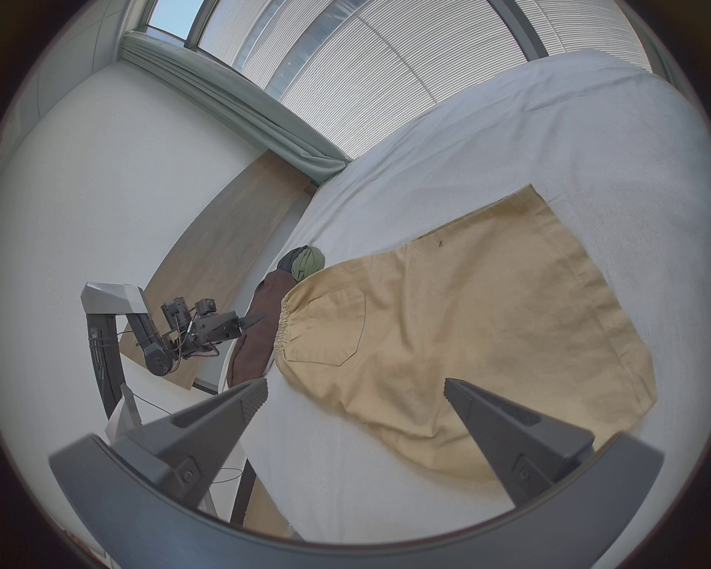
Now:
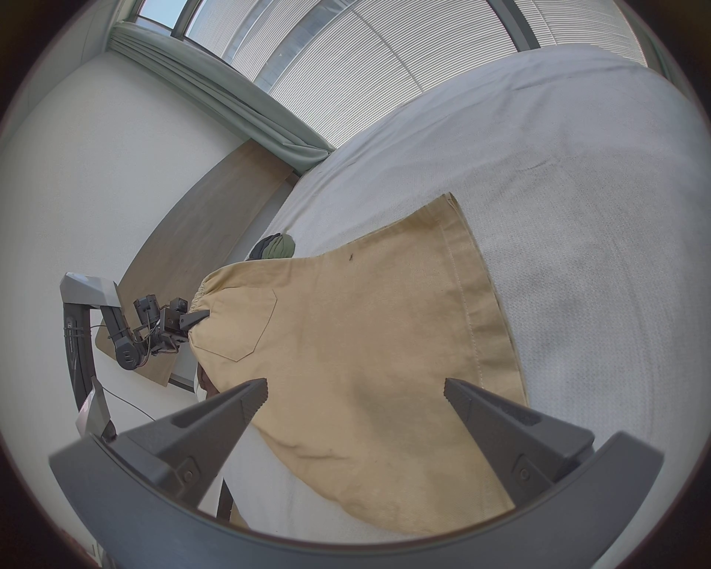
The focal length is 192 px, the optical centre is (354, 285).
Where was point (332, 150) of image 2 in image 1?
[349, 161]
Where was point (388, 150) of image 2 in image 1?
[412, 169]
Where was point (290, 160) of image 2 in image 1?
[308, 171]
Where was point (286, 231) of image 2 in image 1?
[312, 244]
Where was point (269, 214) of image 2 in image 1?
[289, 224]
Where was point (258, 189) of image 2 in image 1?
[278, 200]
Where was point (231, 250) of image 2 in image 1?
[254, 259]
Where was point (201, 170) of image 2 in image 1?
[222, 181]
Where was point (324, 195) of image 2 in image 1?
[350, 210]
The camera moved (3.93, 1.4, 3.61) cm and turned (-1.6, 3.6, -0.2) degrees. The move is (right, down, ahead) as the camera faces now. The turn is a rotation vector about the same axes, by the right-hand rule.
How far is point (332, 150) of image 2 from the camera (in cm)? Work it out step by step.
In image 1: (349, 161)
Lens distortion: too large to triangulate
Depth by eye ≈ 107.2 cm
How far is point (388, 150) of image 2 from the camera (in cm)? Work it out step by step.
In image 1: (412, 169)
Lens distortion: too large to triangulate
Depth by eye ≈ 39.4 cm
